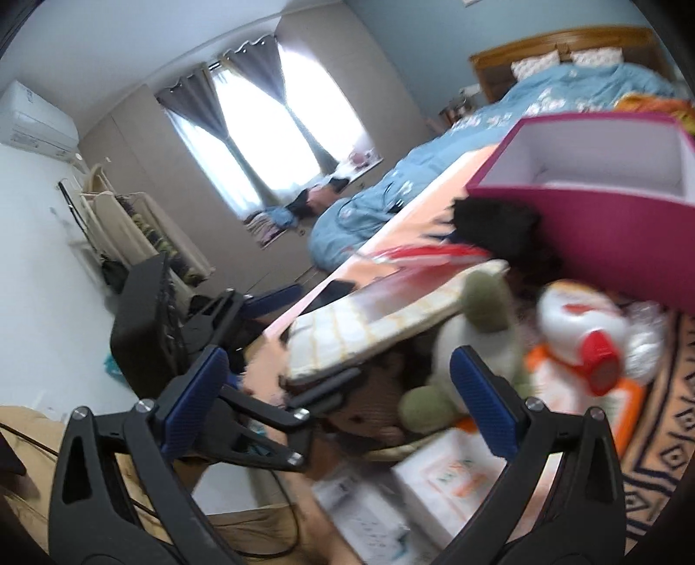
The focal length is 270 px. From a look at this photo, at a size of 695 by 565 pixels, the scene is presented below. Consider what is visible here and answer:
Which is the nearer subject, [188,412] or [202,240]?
[188,412]

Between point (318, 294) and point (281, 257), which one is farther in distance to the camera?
point (281, 257)

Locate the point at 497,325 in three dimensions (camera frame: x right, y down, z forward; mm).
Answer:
(74, 25, 106)

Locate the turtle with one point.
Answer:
(460, 343)

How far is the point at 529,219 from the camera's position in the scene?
0.555 feet

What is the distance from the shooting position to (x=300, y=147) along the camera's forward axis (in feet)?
8.013

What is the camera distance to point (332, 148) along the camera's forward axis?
253.4cm

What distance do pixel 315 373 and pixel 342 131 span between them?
9.083 ft

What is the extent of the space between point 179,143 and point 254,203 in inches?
36.95

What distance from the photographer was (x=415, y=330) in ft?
0.525

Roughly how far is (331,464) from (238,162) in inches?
100.35

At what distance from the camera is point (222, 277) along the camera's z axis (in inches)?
83.12

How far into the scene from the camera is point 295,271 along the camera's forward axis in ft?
7.784

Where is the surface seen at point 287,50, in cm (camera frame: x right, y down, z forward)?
(-52.0, -235.2, 207.6)

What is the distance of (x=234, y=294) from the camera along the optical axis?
234 mm

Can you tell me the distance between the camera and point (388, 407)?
0.548ft

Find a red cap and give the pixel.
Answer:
(601,360)

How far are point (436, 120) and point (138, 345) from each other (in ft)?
10.368

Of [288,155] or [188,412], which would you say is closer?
[188,412]
